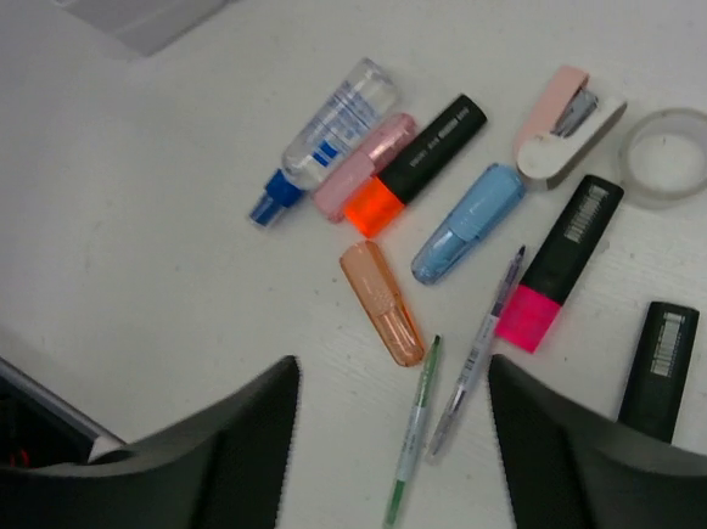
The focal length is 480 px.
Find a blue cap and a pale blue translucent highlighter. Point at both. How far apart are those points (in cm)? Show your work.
Blue cap: at (282, 193), depth ~ 31.5 cm
Pale blue translucent highlighter: at (499, 189), depth ~ 27.7 cm
Gap across the image ~ 13.5 cm
Depth gap = 31.5 - 27.7 = 3.8 cm
Straight-line distance = sqrt(gap across the image**2 + depth gap**2) = sqrt(13.5**2 + 3.8**2) = 14.0 cm
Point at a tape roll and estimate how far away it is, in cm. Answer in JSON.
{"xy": [674, 151], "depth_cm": 25.9}
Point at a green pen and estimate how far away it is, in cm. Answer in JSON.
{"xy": [417, 422], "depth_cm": 29.6}
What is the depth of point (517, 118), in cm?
29.0
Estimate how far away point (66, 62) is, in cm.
41.7
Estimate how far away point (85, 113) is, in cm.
40.8
